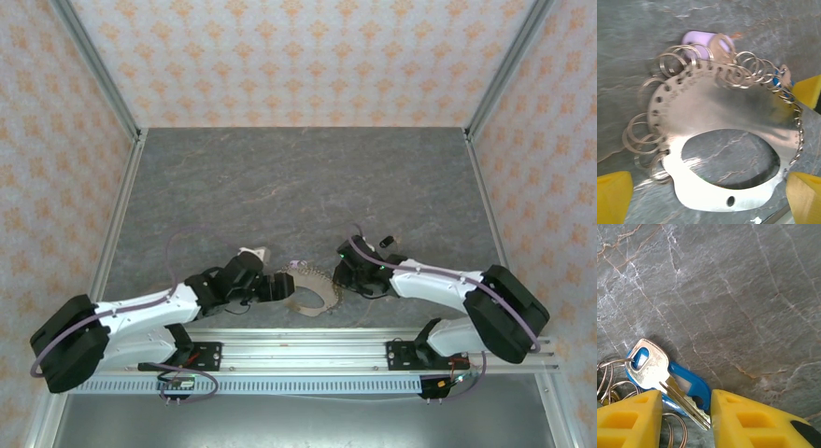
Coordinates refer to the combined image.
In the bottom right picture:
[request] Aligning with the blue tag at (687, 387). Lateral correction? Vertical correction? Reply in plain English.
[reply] Jog 0.0 centimetres left and 0.4 centimetres up.
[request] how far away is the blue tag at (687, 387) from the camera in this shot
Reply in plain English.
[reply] 9.4 centimetres, roughly.
